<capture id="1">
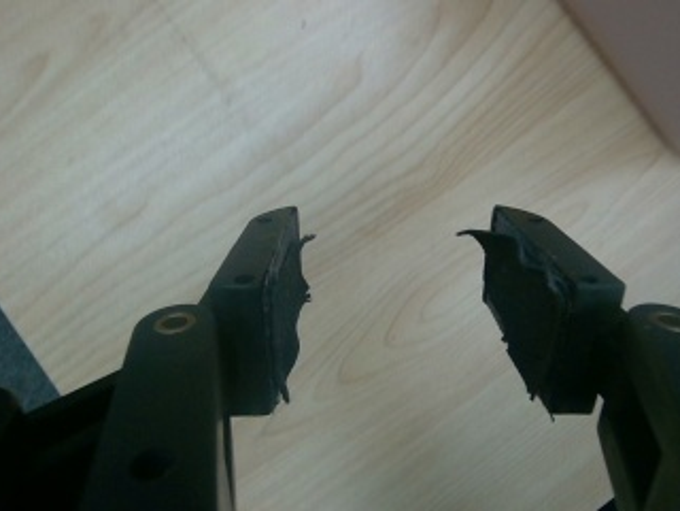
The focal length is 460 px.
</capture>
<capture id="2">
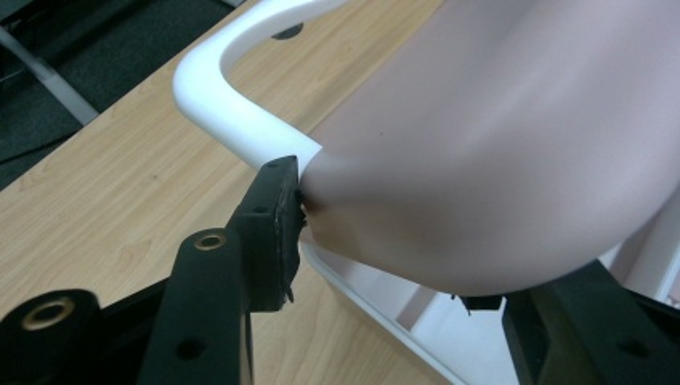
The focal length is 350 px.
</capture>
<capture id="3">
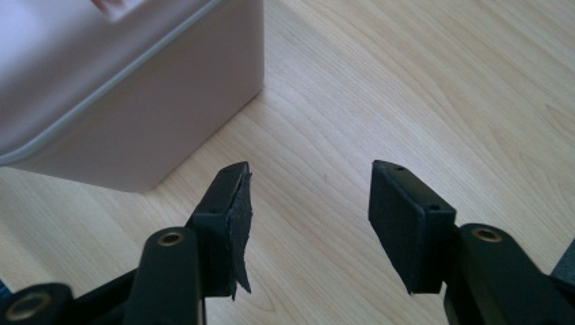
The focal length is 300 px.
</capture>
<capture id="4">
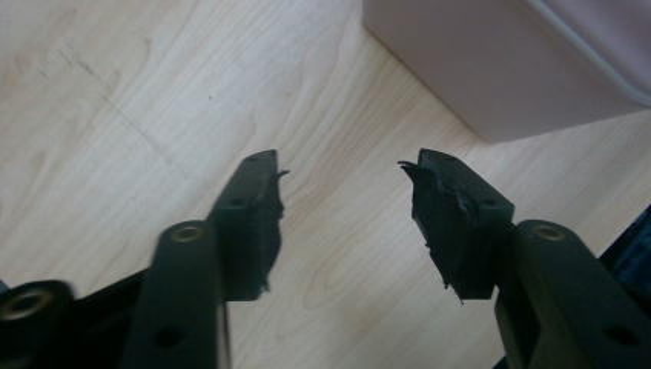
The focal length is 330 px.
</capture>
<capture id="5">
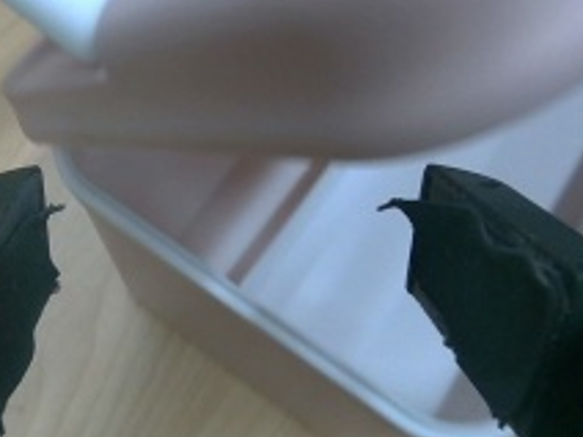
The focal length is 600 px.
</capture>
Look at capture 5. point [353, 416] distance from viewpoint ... 19cm.
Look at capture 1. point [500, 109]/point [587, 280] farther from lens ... Point [500, 109].
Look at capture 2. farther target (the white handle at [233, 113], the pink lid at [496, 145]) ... The white handle.
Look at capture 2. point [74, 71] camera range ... 137cm.
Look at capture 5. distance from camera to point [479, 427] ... 16cm.
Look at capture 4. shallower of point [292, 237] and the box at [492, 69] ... The box at [492, 69].
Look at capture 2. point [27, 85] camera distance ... 135cm.
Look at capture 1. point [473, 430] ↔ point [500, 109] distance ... 16cm.
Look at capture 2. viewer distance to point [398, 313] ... 19cm.
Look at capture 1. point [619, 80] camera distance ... 23cm.
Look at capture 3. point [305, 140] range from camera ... 24cm.
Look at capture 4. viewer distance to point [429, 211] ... 10cm.
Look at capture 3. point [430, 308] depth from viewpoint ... 22cm.
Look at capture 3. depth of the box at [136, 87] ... 12cm.
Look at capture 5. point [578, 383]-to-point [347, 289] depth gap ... 12cm.
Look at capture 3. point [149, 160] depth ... 18cm.
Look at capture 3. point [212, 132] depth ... 23cm.
